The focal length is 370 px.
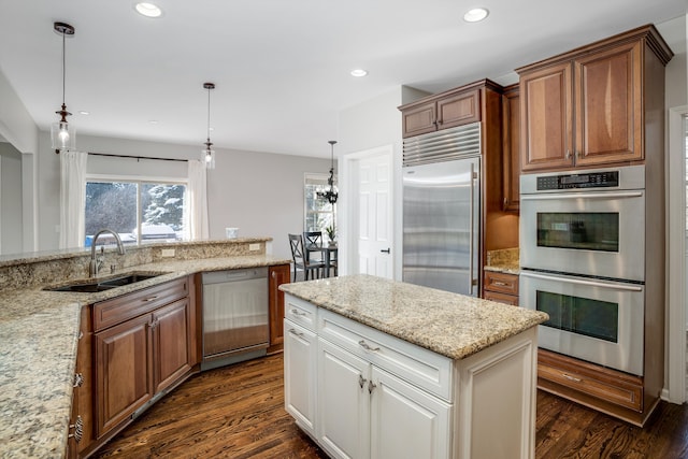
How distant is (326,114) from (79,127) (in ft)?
12.6

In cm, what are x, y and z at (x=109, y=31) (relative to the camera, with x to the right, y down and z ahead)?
(-168, -141, 261)

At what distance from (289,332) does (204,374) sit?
1.38 m

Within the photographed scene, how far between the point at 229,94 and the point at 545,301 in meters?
3.64

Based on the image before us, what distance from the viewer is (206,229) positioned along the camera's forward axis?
23.6 feet

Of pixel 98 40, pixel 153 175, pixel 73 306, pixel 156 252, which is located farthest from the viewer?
pixel 153 175

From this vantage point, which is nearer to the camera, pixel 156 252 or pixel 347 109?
pixel 156 252

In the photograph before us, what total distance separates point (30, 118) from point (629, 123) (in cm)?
647

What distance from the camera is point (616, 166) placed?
230 cm

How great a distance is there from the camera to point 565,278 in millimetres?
2508

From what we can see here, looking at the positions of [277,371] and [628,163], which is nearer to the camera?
[628,163]

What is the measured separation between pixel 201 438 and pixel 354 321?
4.33 ft

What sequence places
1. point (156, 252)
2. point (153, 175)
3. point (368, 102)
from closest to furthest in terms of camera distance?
1. point (156, 252)
2. point (368, 102)
3. point (153, 175)

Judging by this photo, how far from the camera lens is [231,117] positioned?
16.4 ft

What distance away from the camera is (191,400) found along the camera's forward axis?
8.66 feet

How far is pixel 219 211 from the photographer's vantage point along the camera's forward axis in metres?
7.43

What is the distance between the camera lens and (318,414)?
1.92 metres

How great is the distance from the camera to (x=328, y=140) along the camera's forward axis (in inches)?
261

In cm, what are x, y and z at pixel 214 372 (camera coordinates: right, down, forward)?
(-110, 122, 311)

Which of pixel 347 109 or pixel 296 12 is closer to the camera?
pixel 296 12

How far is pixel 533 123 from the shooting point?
2730 millimetres

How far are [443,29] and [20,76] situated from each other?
151 inches

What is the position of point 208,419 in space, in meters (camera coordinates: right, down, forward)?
(-0.89, 1.24, 2.38)
